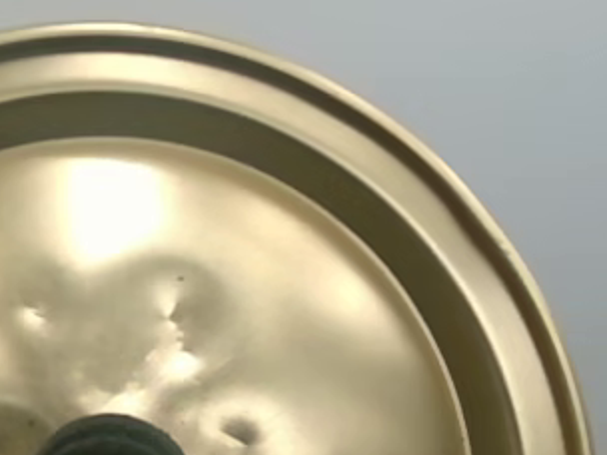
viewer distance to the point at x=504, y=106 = 44 centimeters
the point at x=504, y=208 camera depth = 43 centimeters
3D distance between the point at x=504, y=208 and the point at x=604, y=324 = 8 centimeters
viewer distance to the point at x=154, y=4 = 43 centimeters
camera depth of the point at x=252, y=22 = 43 centimeters
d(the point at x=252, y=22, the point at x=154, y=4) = 5 centimeters
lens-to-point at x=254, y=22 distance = 43 centimeters
